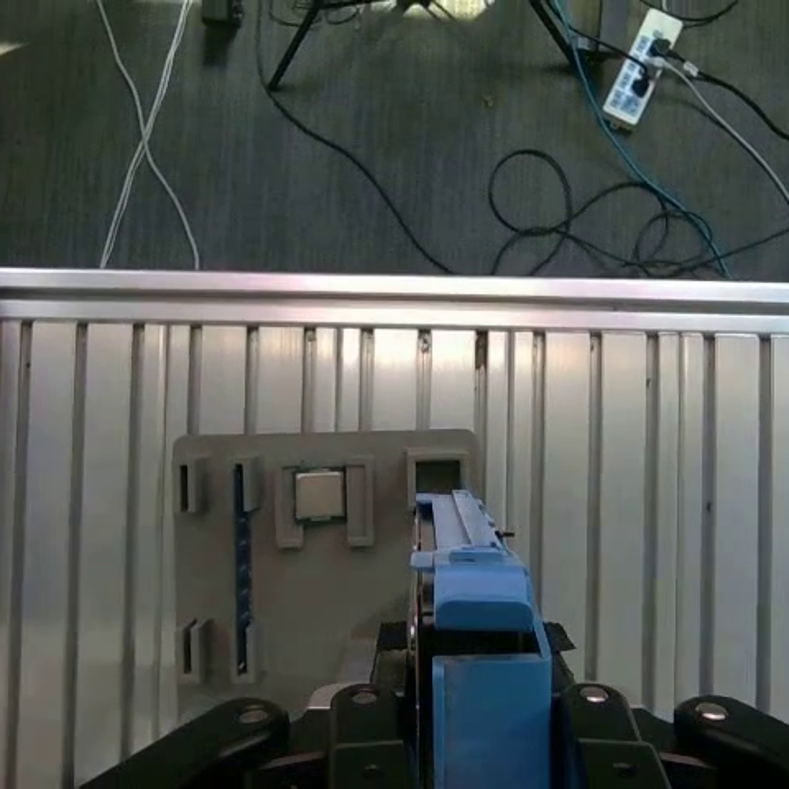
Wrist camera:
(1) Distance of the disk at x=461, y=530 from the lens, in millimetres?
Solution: around 181 mm
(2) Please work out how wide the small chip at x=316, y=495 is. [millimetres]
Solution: around 31 mm
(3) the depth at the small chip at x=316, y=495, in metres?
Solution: around 0.432 m
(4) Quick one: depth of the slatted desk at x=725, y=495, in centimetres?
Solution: around 45.3 cm
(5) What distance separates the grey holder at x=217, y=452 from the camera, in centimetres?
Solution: around 44.2 cm
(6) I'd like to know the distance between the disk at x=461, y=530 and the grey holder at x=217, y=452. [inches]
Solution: around 11.8 in
